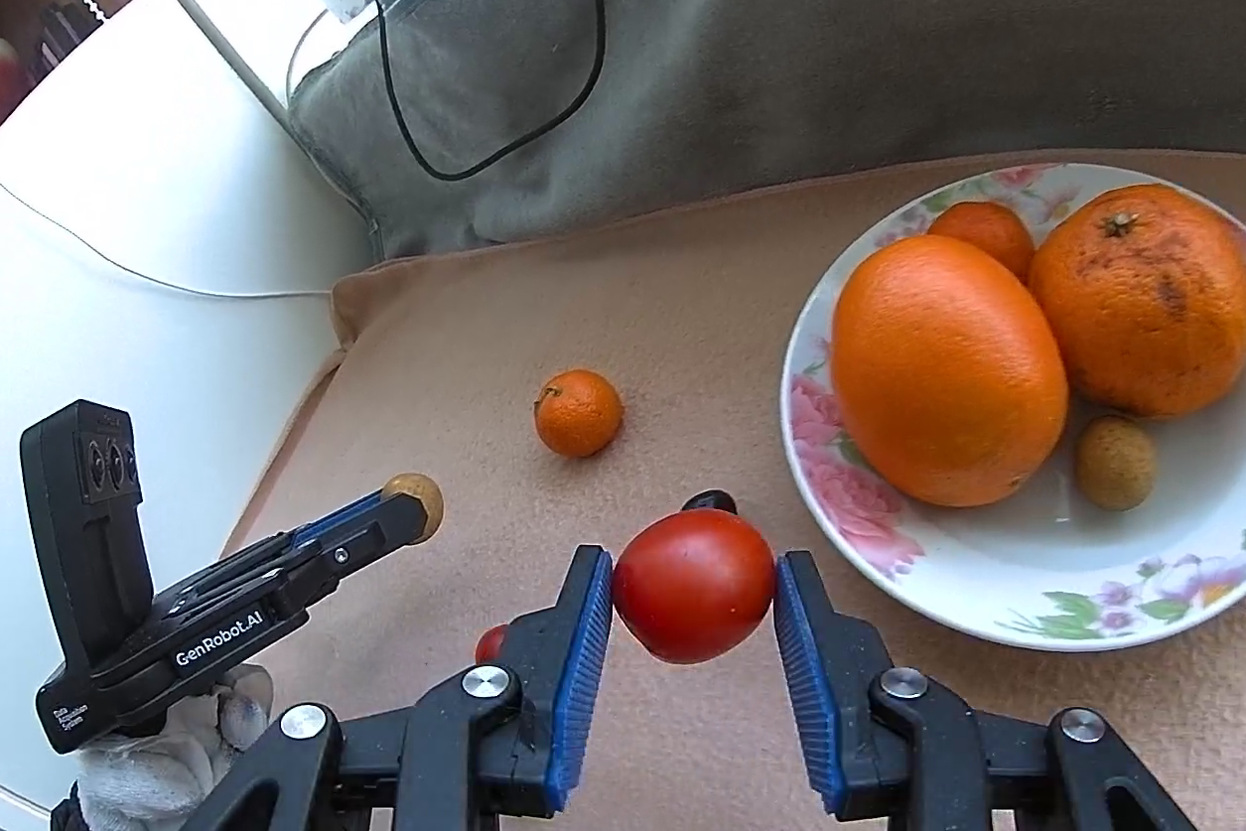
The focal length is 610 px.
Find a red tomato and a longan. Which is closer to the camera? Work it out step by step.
Red tomato: at (693, 583), depth: about 11.0 cm
Longan: at (1115, 464), depth: about 13.1 cm
Compare the depths: 11.0 < 13.1
Answer: red tomato
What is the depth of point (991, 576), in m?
0.137
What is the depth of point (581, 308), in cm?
33.0
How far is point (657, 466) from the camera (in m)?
0.238
